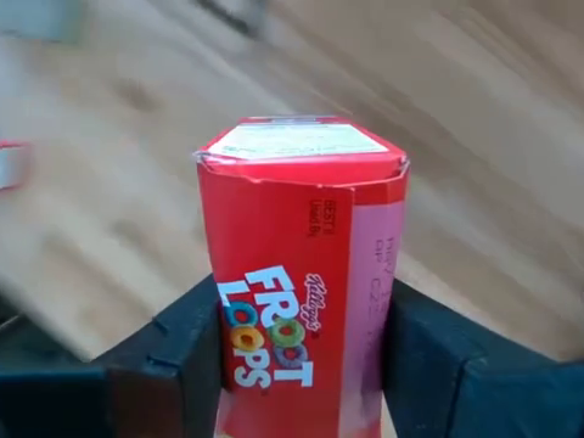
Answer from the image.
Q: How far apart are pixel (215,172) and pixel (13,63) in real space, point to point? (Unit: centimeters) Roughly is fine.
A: ~36 cm.
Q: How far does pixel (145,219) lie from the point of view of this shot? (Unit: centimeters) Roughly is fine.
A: ~34 cm.
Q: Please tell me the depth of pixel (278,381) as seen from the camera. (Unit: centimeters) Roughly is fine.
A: ~8 cm.
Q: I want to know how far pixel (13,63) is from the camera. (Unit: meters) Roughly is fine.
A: ~0.32 m.
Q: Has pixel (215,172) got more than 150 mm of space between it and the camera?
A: No.
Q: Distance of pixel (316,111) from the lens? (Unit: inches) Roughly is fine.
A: ~11 in.
